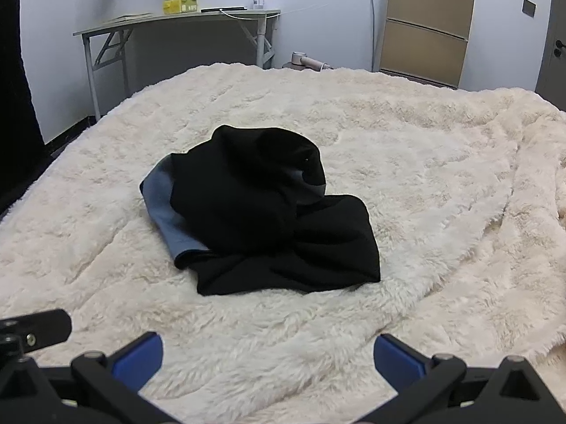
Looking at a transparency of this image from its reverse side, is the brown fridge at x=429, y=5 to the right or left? Left
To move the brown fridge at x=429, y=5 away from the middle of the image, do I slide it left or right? Right
